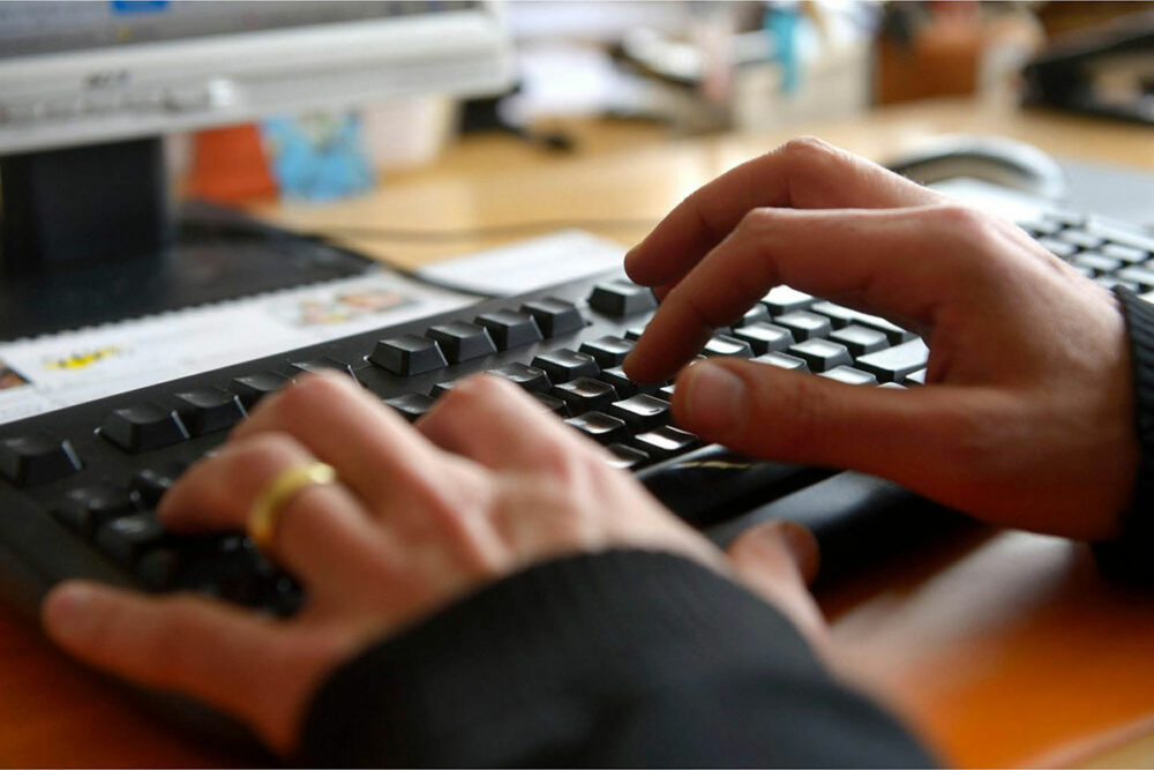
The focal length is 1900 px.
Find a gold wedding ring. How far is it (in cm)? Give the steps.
Pixel: (279, 498)
Endpoints: (248, 536), (317, 463)
Size in the image = √((317 − 248)² + (536 − 463)²) = 100 px
True size ≈ 2.0 cm
Distance = focal length × true size ÷ size in the image = 1900 × 2.0 ÷ 100 = 38.0 cm
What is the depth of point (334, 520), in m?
0.371
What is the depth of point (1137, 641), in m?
0.420
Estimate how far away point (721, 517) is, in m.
0.425
